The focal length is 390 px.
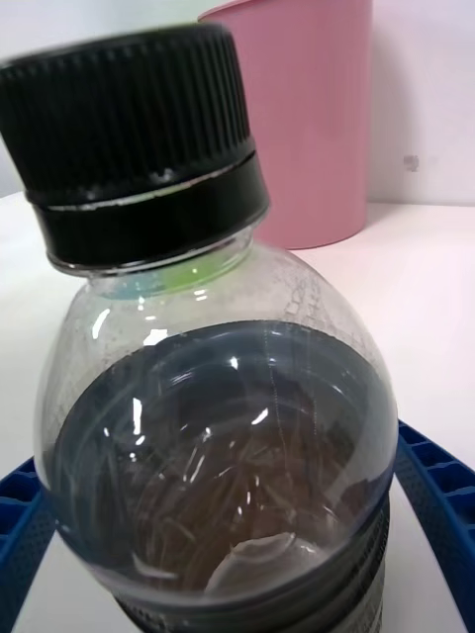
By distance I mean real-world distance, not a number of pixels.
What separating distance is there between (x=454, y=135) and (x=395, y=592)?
44.4 cm

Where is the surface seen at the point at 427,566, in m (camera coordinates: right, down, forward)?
(0.077, 0.099, 0.153)

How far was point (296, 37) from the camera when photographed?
310mm

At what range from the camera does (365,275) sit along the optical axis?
0.353 metres

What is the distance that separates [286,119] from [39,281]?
33.9 cm

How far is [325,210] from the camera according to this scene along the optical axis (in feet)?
1.299

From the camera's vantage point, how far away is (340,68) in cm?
33.0

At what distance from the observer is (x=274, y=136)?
0.360 m

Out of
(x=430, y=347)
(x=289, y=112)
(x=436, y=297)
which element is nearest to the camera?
(x=430, y=347)

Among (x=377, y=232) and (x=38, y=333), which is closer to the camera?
(x=38, y=333)

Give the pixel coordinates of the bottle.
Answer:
(212, 396)

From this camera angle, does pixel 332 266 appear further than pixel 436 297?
Yes

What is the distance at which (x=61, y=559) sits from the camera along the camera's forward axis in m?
0.180

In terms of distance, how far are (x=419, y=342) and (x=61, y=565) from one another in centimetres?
24.4

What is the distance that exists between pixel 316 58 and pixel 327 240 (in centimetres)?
16.6

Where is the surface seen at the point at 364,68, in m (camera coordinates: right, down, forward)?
(0.118, -0.226, 0.346)

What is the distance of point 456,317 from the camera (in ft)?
0.919

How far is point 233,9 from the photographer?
31.1 centimetres
